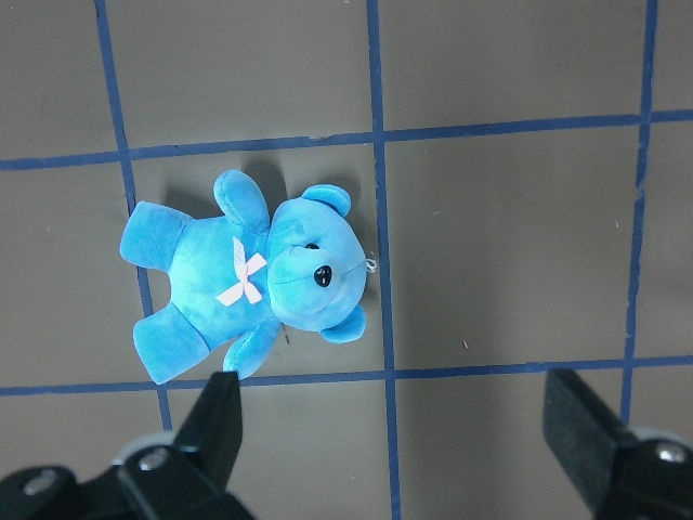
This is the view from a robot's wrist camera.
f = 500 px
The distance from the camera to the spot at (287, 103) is 18in.
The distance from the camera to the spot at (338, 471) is 20in.
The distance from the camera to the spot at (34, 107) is 18in.
